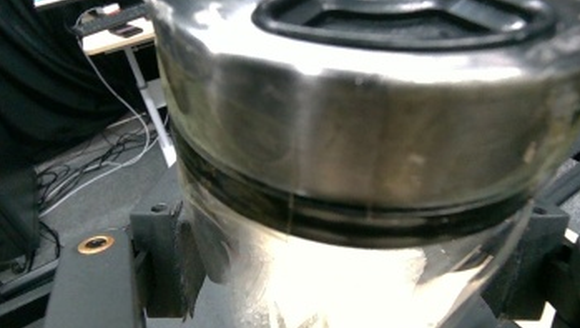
1. Would the spot at (32, 187) be more than 9.6 feet from the camera in this shot? Write 1 for yes and 0 for no.
0
2. Which one's nearer, the spot at (27, 233) or the spot at (15, 119)?
the spot at (27, 233)
3. Please tell me the depth of the spot at (68, 104) as seen from the camera.
~6.1 feet
4. Is the gap between the camera and the spot at (97, 117) smaller than 3 feet? Write 1 for yes and 0 for no.
0
5. At what distance from the camera does the spot at (118, 104) appear?
~6.5 feet
